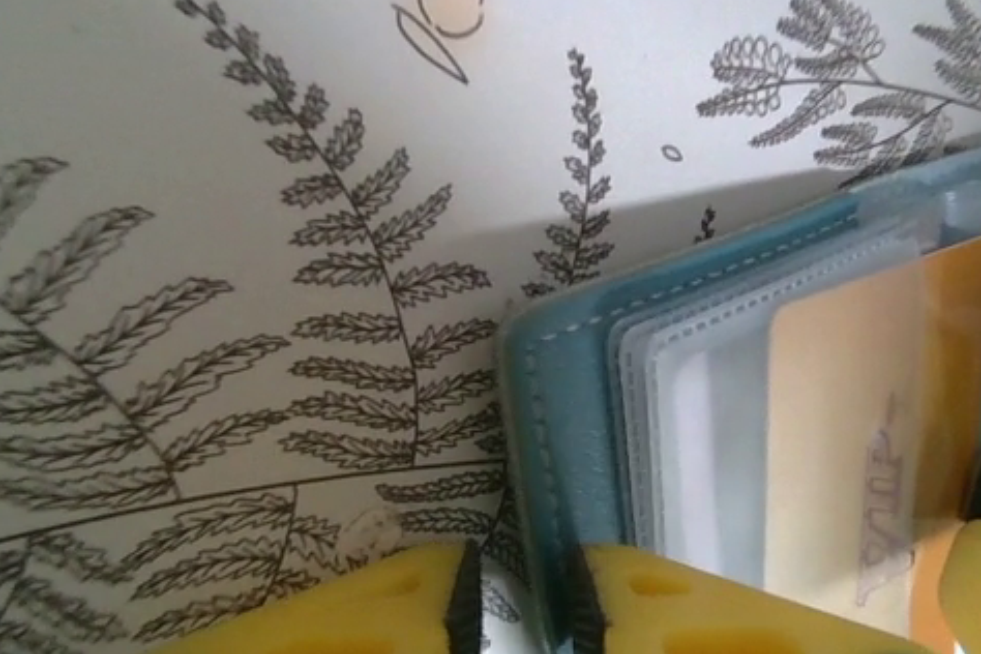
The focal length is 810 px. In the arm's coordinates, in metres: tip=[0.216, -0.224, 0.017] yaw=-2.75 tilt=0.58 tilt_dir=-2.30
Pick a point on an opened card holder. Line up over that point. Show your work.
Opened card holder: at (557, 406)
Where the gripper would land: (528, 576)
Error right in the picture ≈ 0.003 m
Error up in the picture ≈ 0.021 m
Picture right, in the arm's axes = (cos(yaw), sin(yaw)) = (cos(-2.75), sin(-2.75)) = (-0.924, -0.382)
Picture up, in the arm's axes = (-sin(yaw), cos(yaw)) = (0.382, -0.924)
Move = error right × picture right + error up × picture up = 0.003 × (-0.924, -0.382) + 0.021 × (0.382, -0.924) = (0.005, -0.021) m
Target = tip + move = (0.216, -0.224) + (0.005, -0.021) = (0.221, -0.245) m
Length of the move = √(0.005² + (-0.021)²) = 0.022 m
Lined up before moving (within 0.02 m)? 0.022 ≥ 0.02, so no
